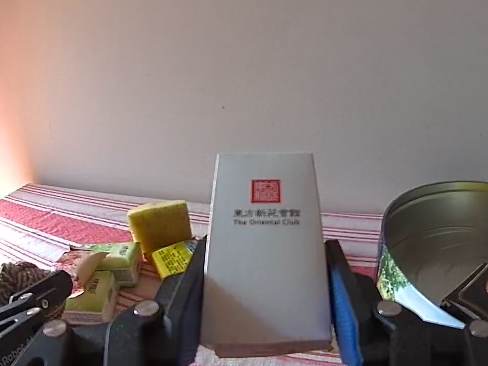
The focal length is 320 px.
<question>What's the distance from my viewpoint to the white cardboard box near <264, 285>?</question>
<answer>0.09 metres</answer>
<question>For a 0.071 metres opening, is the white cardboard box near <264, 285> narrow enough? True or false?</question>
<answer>True</answer>
